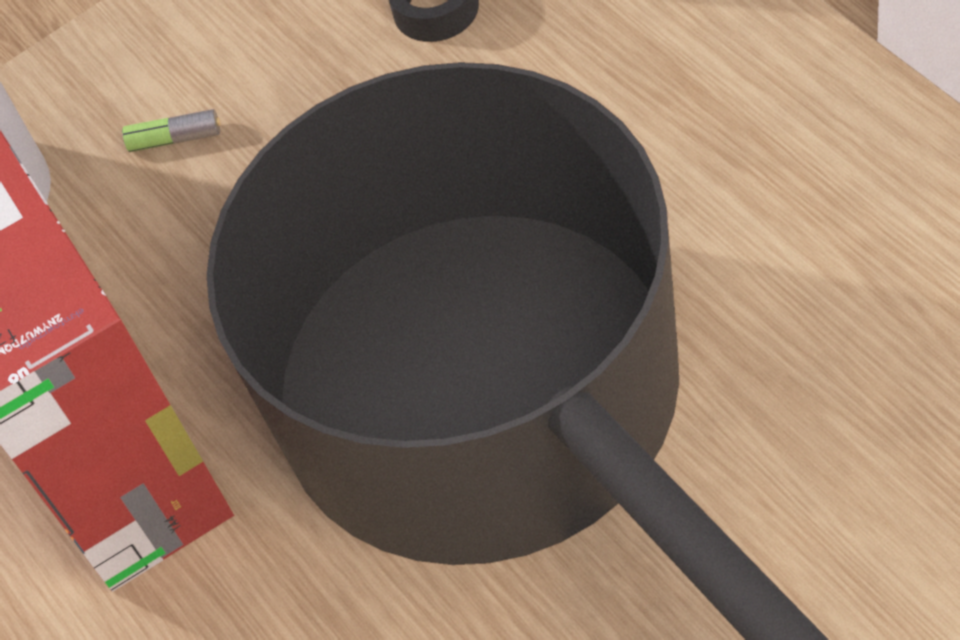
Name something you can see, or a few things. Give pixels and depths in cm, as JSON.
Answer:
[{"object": "battery", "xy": [171, 130], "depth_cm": 99.4}]

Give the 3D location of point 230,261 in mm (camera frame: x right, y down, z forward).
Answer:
(-111, -26, 834)

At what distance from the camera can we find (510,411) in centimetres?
87.7

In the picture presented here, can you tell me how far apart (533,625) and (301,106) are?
1.089 feet

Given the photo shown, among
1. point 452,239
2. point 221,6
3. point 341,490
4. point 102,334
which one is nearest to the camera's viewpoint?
point 102,334

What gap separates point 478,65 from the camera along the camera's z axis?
85.0 cm

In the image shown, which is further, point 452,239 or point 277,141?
point 452,239

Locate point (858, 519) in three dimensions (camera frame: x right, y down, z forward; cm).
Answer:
(16.7, 8.8, 82.5)

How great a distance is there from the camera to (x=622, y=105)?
0.972 m

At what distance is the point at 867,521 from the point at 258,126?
39.1 cm

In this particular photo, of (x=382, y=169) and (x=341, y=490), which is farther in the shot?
(x=382, y=169)

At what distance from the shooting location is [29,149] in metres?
0.977

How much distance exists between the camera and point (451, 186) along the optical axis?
0.922 meters

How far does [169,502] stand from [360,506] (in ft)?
0.296

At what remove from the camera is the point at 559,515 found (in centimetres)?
82.0

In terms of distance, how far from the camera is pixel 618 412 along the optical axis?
78.8cm

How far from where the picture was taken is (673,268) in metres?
0.912

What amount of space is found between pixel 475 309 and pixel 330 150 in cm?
10.7
